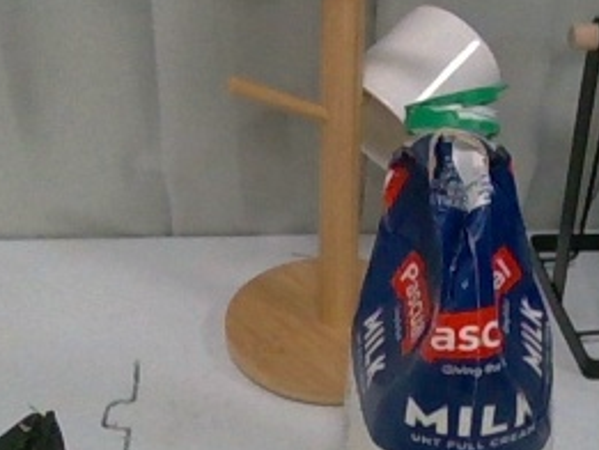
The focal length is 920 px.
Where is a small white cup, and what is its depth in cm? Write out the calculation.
Position in the image: (434, 53)
Opposite edges: (364, 113), (475, 32)
Size in the image = √((475 - 364)² + (113 - 32)²) = 137 px
Real size ≈ 7.3 cm
Depth = focal length × real size / size in the image = 920 × 7.3 / 137 = 49.0 cm
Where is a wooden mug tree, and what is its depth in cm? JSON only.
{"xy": [290, 313], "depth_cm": 52.4}
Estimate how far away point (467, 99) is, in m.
0.289
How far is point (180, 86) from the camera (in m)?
0.532
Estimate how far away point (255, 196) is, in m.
0.599
